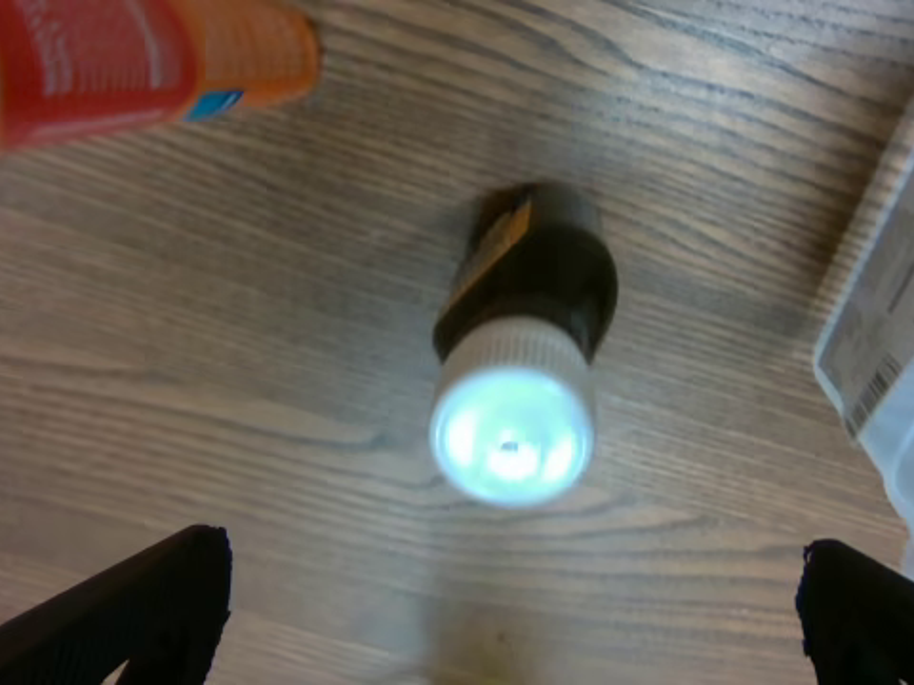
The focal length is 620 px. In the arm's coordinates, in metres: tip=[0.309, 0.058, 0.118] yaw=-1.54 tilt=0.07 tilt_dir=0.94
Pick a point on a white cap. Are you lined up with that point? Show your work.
White cap: pixel (513, 421)
Spot straight below the gripper: (513, 498)
Gap right in the image ≈ 0.001 m
Gap up in the image ≈ 0.017 m
Image right, in the arm's axes = (cos(yaw), sin(yaw)) = (cos(-1.54), sin(-1.54)) = (0.031, -1.000)
Image up, in the arm's axes = (-sin(yaw), cos(yaw)) = (1.000, 0.031)
Move = gap right × image right + gap up × image up = 0.001 × (0.031, -1.000) + 0.017 × (1.000, 0.031) = (0.017, 0.000) m
New position = tip + move = (0.309, 0.058) + (0.017, 0.000) = (0.326, 0.058) m
Length of the move = √(0.017² + 0.000²) = 0.017 m
Lined up (within 0.02 m)? 0.017 < 0.02, so yes
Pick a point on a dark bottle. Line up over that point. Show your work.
Dark bottle: pixel (524, 320)
Spot straight below the gripper: (513, 498)
Gap right in the image ≈ 0.001 m
Gap up in the image ≈ 0.029 m
Image right, in the arm's axes = (cos(yaw), sin(yaw)) = (cos(-1.54), sin(-1.54)) = (0.031, -1.000)
Image up, in the arm's axes = (-sin(yaw), cos(yaw)) = (1.000, 0.031)
Move = gap right × image right + gap up × image up = 0.001 × (0.031, -1.000) + 0.029 × (1.000, 0.031) = (0.029, 0.000) m
New position = tip + move = (0.309, 0.058) + (0.029, 0.000) = (0.338, 0.058) m
Length of the move = √(0.029² + 0.000²) = 0.029 m
Lined up before the move (within 0.02 m)? 0.029 ≥ 0.02, so no
